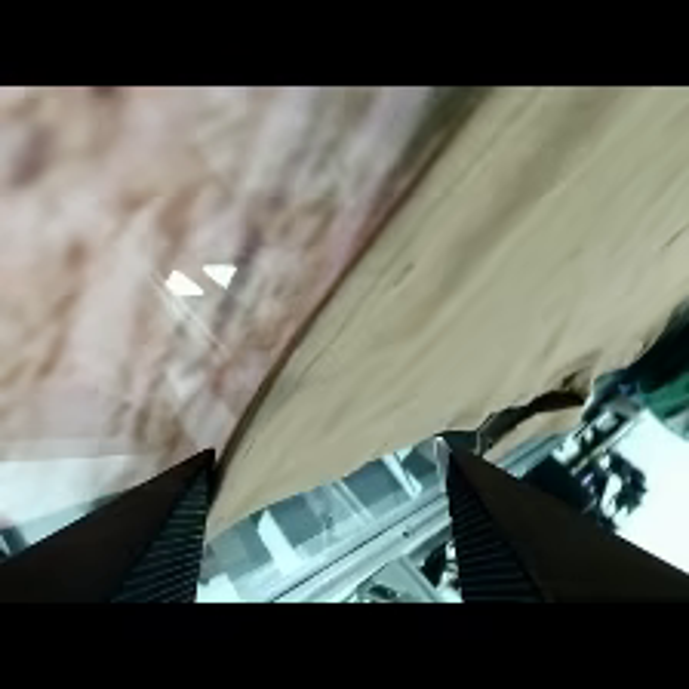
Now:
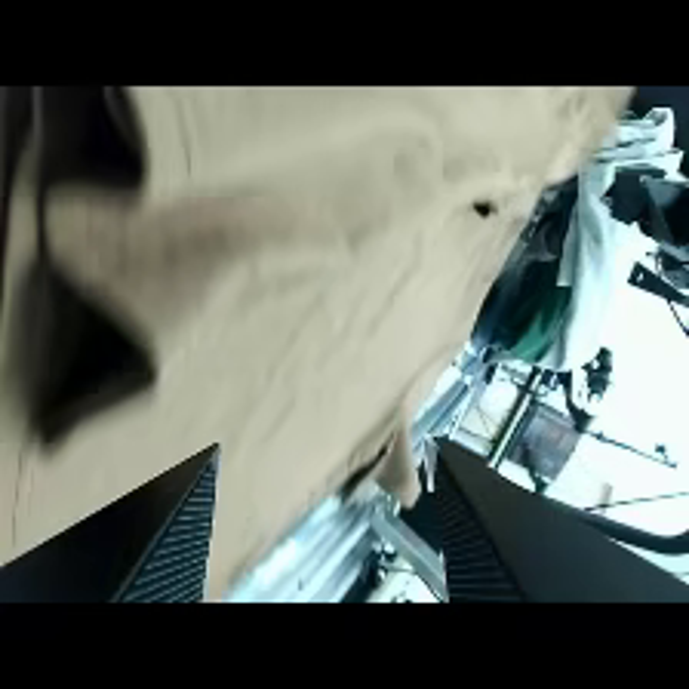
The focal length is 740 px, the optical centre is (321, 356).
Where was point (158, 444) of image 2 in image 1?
[633, 156]
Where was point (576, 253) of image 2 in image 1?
out of view
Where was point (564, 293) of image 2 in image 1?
out of view
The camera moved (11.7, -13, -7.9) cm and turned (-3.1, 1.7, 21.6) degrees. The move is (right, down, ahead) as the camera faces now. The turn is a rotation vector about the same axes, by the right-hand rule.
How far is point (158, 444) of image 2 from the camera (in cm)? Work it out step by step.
Match in image 1: (633, 156)
Lens distortion: small
With the camera's turn undone = (633, 156) rotated by (3.1, -1.7, -21.6) degrees = (510, 17)
Disparity in y = 17 − 444 = -427 px
Pixels from centre = 17 − 356 = -339 px
Depth = (focal length × move down − pixels from centre × move ahead) / disparity = (740 × (-13) − (-339) × (-7.9)) / (-427) = (-9620 − 2678.1) / (-427) = -12298.1 / (-427) = 28.8 cm
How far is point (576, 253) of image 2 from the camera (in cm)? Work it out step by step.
Match in image 1: out of view, so can't triangulate
Depth ≈ 90.7 cm
